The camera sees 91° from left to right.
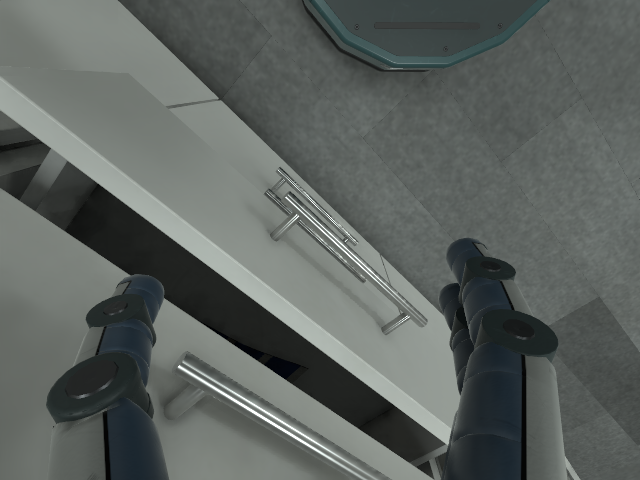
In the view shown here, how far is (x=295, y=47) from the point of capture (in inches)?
30.76

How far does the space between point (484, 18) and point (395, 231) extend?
58.2 centimetres

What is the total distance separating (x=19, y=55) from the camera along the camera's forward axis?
0.949 feet

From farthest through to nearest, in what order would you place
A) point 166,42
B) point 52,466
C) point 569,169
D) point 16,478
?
1. point 569,169
2. point 166,42
3. point 16,478
4. point 52,466

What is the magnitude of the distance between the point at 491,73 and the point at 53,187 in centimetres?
94.1

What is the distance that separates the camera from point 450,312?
111mm

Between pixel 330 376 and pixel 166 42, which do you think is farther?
pixel 166 42

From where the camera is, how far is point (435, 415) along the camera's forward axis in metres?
0.30

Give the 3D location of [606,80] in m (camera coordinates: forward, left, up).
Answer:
(0.811, -0.741, 0.413)

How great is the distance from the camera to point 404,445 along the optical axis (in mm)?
403

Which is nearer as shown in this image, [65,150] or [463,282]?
[463,282]

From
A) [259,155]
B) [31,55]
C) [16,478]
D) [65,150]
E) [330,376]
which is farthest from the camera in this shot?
[259,155]

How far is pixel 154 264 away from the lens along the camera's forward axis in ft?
1.14

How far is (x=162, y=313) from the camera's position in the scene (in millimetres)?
221

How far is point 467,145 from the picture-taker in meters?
0.89

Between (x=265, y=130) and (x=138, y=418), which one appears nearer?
(x=138, y=418)

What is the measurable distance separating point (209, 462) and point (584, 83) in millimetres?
1118

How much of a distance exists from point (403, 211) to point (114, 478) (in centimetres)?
97.7

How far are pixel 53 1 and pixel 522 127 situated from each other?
101.3 centimetres

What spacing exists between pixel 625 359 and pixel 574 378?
197mm

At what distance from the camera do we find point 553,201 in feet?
3.14

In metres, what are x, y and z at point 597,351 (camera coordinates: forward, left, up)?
(1.234, -1.092, -0.439)

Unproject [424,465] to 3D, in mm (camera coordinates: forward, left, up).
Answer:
(395, -132, -284)
